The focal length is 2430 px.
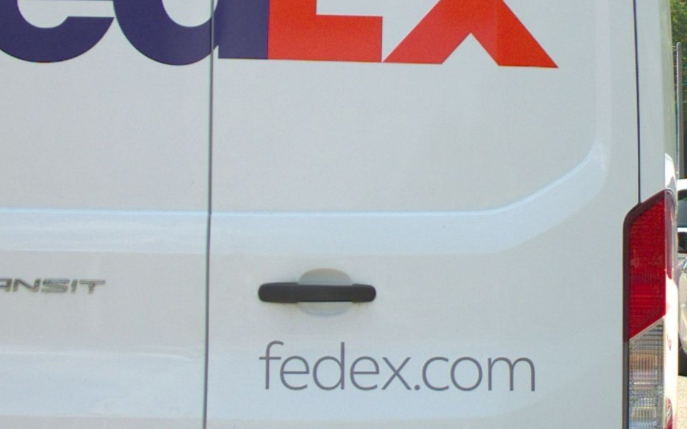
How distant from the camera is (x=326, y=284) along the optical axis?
16.0ft

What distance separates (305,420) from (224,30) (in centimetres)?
81

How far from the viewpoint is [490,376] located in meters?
4.89

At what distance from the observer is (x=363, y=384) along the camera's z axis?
16.0ft

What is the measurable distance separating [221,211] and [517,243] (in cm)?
61

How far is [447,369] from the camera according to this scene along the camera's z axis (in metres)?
4.92

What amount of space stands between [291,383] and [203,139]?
52 centimetres

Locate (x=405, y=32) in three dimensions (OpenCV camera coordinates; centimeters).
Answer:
(13, -37, 494)

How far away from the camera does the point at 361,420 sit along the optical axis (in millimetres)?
4878

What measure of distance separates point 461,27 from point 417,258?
1.60 feet

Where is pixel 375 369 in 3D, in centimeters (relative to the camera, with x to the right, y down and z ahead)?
(6, 31, 492)

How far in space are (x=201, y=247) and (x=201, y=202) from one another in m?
0.09

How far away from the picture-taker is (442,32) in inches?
194

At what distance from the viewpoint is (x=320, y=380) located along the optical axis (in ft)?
16.1

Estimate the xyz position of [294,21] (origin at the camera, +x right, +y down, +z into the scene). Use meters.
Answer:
(-0.10, -0.39, 4.94)

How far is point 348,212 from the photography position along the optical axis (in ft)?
16.1

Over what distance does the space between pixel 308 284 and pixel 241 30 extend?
53 cm

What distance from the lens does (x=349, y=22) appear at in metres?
4.94
